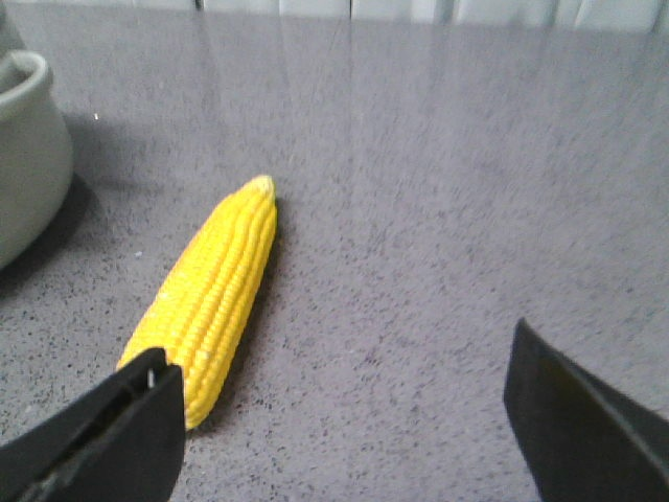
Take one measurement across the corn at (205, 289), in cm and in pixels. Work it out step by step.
True size ≈ 4.7 cm
Edge pixels: (172, 270), (248, 314)
Apparent size = √((248 − 172)² + (314 − 270)²) = 88 px
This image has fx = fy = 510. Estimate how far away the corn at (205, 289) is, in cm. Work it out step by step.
Depth = focal length × true size / apparent size = 510 × 4.7 / 88 = 27.2 cm
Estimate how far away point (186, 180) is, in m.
0.407
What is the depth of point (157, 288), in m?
0.327
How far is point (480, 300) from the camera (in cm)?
31.7
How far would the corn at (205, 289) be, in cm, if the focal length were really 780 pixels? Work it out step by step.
Depth = focal length × true size / apparent size = 780 × 4.7 / 88 = 41.7 cm
